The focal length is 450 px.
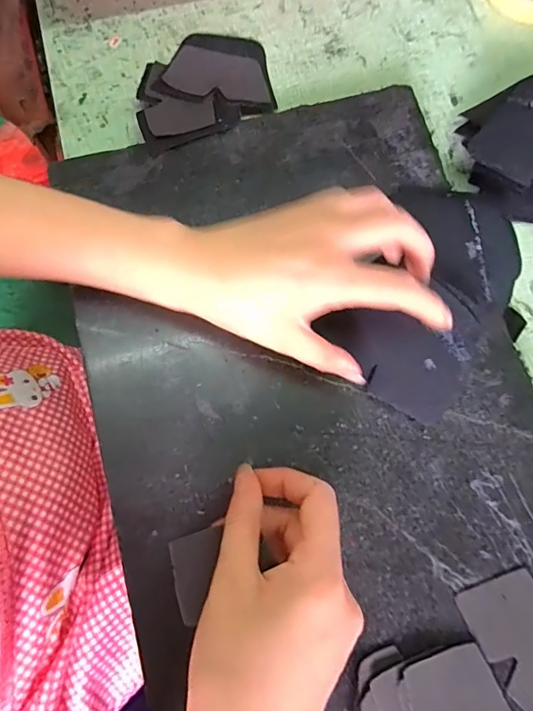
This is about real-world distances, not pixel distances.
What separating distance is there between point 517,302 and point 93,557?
400mm

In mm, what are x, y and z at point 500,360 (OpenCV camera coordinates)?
(164, -1, 336)

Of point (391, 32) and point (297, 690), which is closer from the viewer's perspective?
point (297, 690)

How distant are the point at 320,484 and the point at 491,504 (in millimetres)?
141

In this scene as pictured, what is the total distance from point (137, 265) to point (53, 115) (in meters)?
0.217

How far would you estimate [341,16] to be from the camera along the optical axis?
0.376m

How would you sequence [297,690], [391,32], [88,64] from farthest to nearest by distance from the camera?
1. [391,32]
2. [88,64]
3. [297,690]

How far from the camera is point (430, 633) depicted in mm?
313

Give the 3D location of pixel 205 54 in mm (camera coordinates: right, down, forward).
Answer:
(-53, -262, 350)

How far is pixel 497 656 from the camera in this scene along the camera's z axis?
31.8 centimetres

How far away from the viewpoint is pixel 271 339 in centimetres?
26.2

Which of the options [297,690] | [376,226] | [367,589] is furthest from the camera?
[367,589]

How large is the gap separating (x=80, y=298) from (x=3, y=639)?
0.794 ft

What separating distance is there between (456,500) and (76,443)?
29.6 cm

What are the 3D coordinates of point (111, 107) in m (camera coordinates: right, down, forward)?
(-0.132, -0.212, 0.344)

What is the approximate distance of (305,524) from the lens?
0.242m

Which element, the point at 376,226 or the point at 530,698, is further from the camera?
the point at 530,698

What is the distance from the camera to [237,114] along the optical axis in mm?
333

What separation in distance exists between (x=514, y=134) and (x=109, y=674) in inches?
20.82

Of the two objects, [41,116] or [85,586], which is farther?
[85,586]

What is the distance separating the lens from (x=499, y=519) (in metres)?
0.326

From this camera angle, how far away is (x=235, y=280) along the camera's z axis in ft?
0.799

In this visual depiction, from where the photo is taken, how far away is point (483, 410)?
0.332 meters
